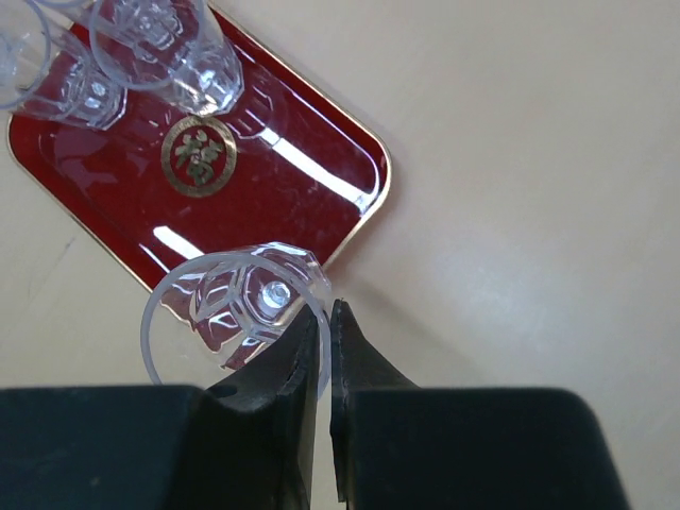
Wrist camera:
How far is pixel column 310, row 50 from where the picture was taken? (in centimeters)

27.1

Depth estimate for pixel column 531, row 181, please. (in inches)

9.8

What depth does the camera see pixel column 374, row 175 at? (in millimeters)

261

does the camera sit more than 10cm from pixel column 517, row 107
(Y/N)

Y

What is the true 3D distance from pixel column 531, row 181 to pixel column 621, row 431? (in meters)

0.156

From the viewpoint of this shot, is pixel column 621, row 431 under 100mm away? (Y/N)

N

